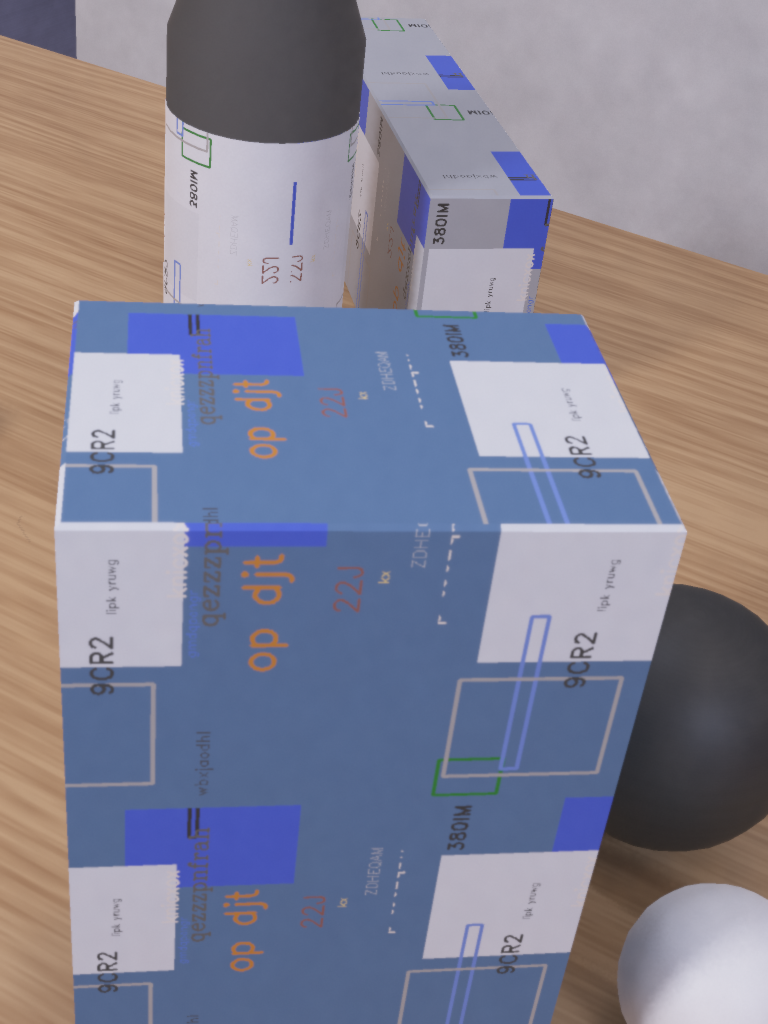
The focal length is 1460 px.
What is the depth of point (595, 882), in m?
0.364
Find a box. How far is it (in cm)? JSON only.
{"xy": [344, 656], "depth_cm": 22.1}
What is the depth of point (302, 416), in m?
0.229
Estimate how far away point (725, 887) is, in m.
0.316
